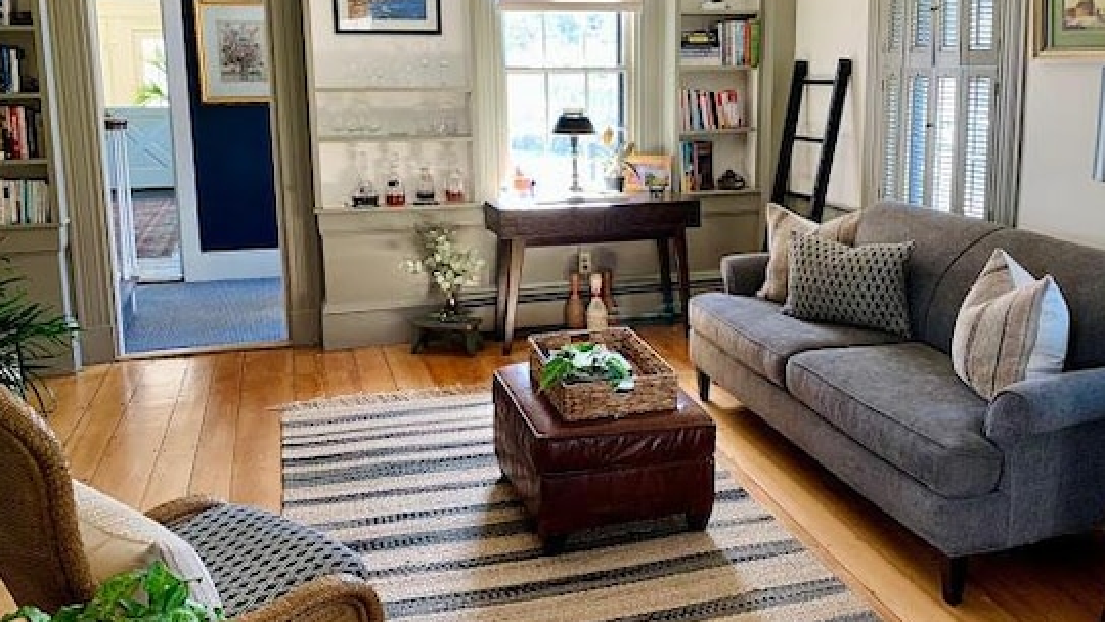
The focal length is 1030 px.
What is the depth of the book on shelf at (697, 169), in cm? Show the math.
Opposite edges: (696, 139), (698, 191)
Real span ≈ 29.8 cm
Apparent span = √((698 - 696)² + (191 - 139)²) = 52 px
Distance from the camera = focal length × real span / apparent span = 1030 × 29.8 / 52 = 590.3 cm
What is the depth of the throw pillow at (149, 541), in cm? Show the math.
Opposite edges: (73, 480), (222, 606)
Real span ≈ 31.6 cm
Apparent span = √((222 - 73)² + (606 - 480)²) = 195 px
Distance from the camera = focal length × real span / apparent span = 1030 × 31.6 / 195 = 166.9 cm
